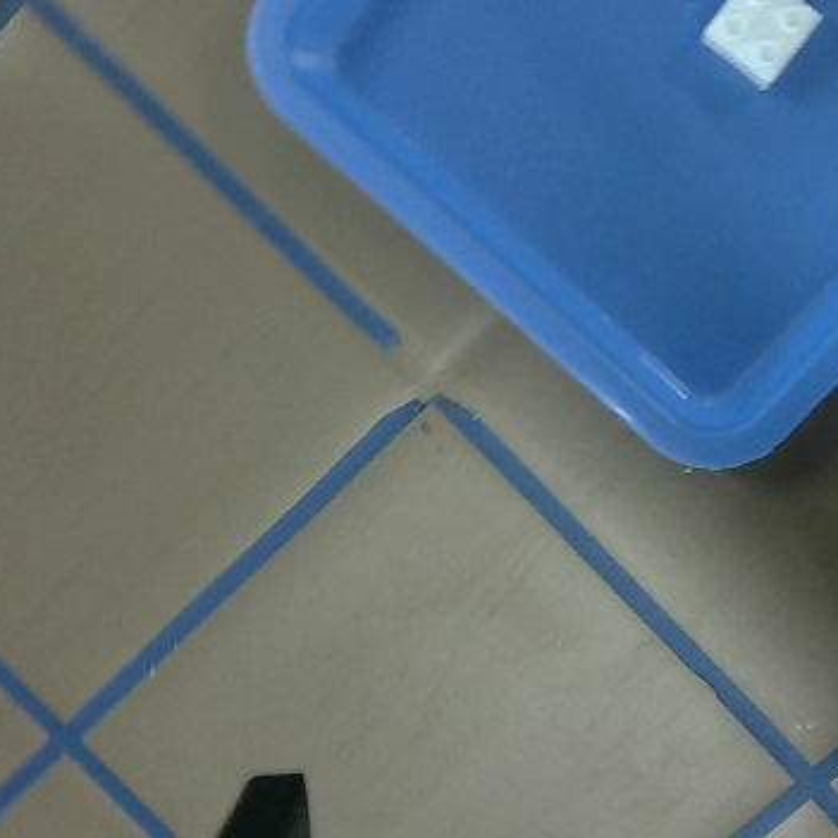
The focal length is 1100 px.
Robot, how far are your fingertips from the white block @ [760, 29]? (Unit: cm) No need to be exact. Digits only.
34
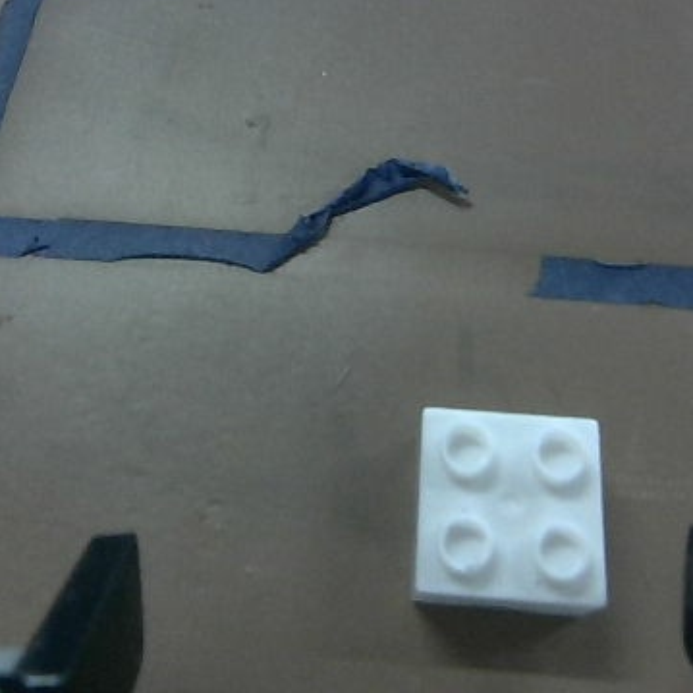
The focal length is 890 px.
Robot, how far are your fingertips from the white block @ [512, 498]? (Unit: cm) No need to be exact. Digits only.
2
